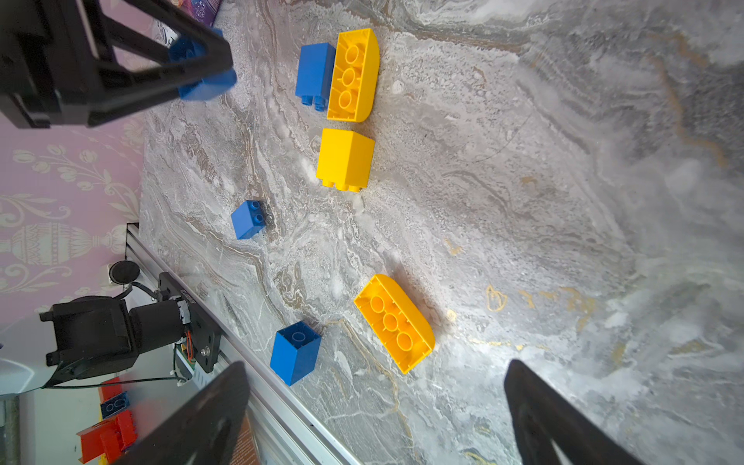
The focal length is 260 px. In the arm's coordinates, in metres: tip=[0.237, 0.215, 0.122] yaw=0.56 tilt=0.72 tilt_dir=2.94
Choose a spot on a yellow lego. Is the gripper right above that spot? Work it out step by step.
Yellow lego: pixel (396, 320)
Spot straight below the gripper: (457, 303)
Offset right in the picture ≈ -0.040 m
Offset up in the picture ≈ -0.013 m
Picture right, in the arm's axes = (cos(yaw), sin(yaw)) = (cos(0.56), sin(0.56)) = (0.847, 0.531)
Picture up, in the arm's axes = (-sin(yaw), cos(yaw)) = (-0.531, 0.847)
Move = offset right × picture right + offset up × picture up = -0.040 × (0.847, 0.531) + (-0.013) × (-0.531, 0.847) = (-0.027, -0.032) m
New position = tip + move = (0.237, 0.215) + (-0.027, -0.032) = (0.210, 0.183) m
Length of the move = √((-0.027)² + (-0.032)²) = 0.042 m
Lined up (within 0.02 m)? 0.042 ≥ 0.02, so no
